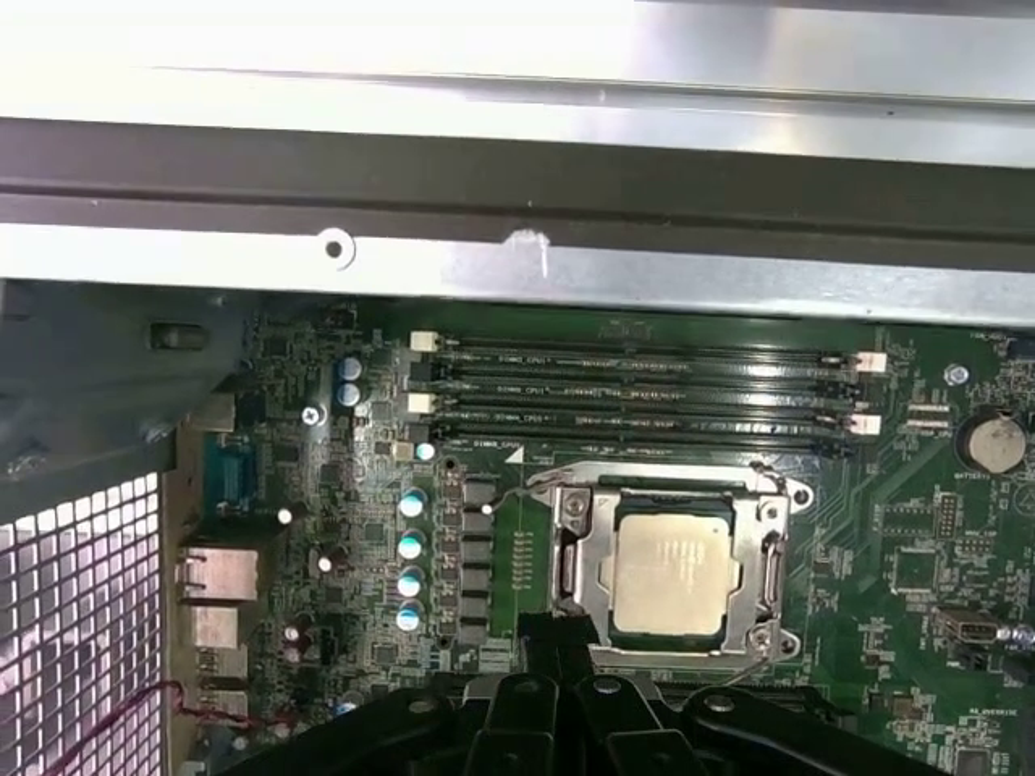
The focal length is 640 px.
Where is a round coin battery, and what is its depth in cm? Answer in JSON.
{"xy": [992, 438], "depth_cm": 22.6}
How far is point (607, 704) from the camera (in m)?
0.107
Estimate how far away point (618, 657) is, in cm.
23.3
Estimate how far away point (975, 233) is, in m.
0.077
